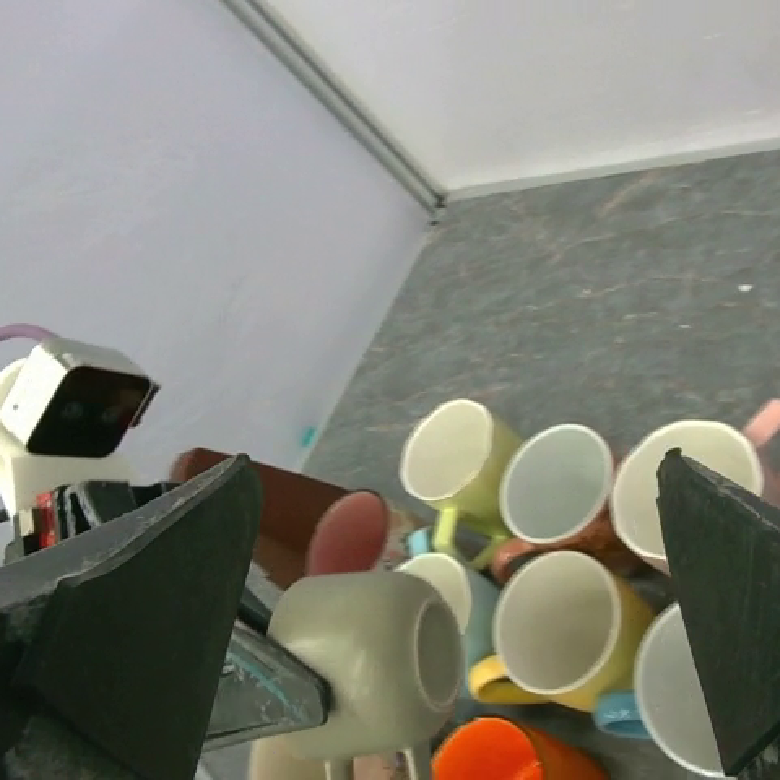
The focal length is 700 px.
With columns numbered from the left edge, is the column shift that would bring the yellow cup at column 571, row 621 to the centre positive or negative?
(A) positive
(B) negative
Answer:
B
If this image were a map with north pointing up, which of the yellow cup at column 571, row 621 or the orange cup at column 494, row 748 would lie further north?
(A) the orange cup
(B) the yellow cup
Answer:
B
